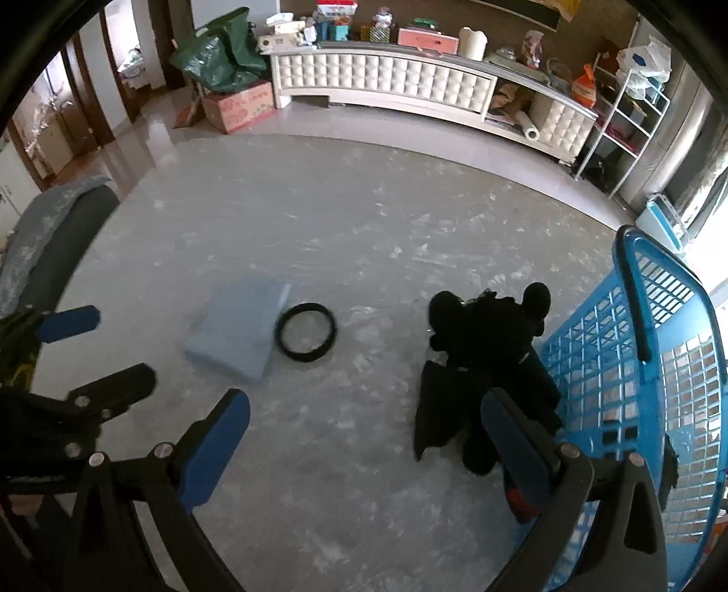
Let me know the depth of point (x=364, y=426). Roughly 168 mm from the viewpoint.
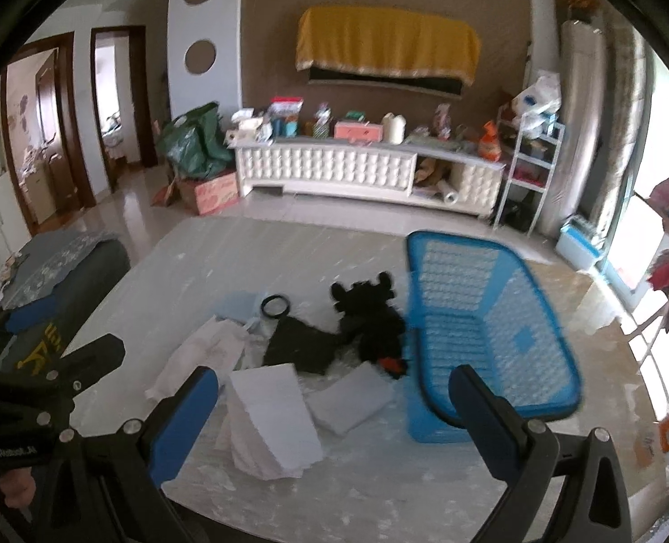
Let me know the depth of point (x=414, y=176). Roughly 1575 mm from the viewpoint.
